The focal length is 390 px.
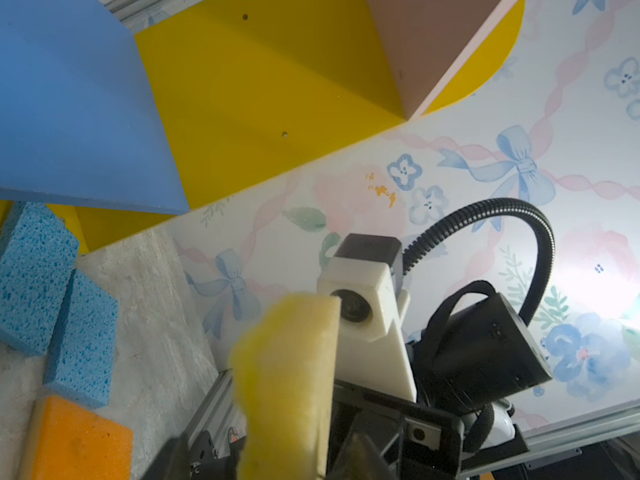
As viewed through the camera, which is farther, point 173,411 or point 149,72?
point 173,411

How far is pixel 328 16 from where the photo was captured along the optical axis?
0.410m

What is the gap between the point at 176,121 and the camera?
1.368 ft

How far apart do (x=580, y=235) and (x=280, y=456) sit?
822 mm

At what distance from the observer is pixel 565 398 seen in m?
0.795

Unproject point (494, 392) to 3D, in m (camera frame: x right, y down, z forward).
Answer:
(0.110, 0.092, 0.270)

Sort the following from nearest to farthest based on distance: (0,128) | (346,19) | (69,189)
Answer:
(0,128) → (69,189) → (346,19)

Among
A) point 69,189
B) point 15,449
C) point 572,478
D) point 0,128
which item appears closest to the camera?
point 0,128

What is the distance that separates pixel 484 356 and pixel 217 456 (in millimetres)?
483

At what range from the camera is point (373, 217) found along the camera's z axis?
0.768 m

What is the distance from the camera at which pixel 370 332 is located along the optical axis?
190mm

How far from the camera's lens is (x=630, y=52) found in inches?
28.77

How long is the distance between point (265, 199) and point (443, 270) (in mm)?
365

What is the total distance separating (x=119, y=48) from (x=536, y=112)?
0.696 m

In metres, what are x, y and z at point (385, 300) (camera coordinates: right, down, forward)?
(0.028, 0.026, 0.184)

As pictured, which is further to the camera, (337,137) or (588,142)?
(588,142)

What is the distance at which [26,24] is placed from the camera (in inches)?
8.79

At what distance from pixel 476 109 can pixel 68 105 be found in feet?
2.265

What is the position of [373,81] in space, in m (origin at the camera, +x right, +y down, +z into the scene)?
(0.052, -0.155, 0.413)

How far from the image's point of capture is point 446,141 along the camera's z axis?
2.473 ft

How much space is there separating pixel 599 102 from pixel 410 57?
22.34 inches

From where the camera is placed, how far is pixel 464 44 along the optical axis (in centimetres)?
24.9

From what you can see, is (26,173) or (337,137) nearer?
(26,173)
